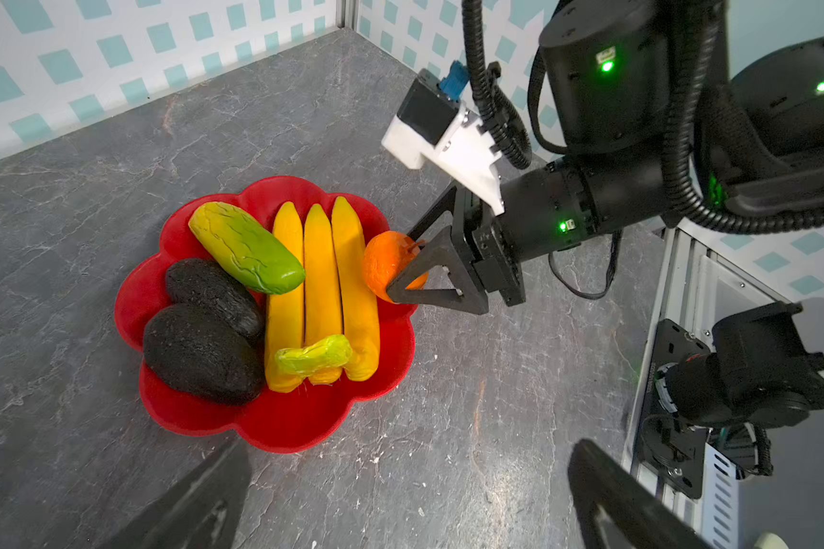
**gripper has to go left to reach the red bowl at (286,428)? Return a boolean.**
true

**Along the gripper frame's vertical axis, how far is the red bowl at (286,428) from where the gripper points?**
down 12.0 cm

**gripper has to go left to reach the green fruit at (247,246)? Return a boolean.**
true

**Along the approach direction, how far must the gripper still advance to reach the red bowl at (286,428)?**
about 11.3 cm

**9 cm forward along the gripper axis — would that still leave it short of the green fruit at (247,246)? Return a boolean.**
true

